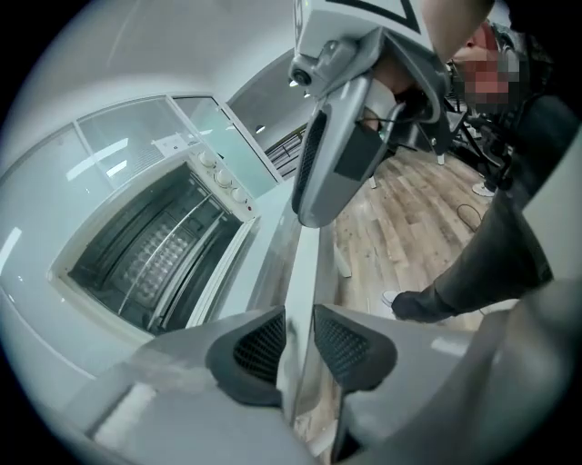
Input: Depth difference? the surface at (385,183) vs. the surface at (312,155).
1. 0.30 m
2. 1.15 m
3. 0.47 m
4. 0.74 m
Output: 2
Input: Along the viewing direction, how far away is the surface at (406,272)?
1. 0.37 m
2. 0.66 m
Output: 2
Input: Looking at this photo, is the surface at (238,291) or the surface at (218,210) farther from where the picture was taken?
1. the surface at (238,291)
2. the surface at (218,210)
Output: 2
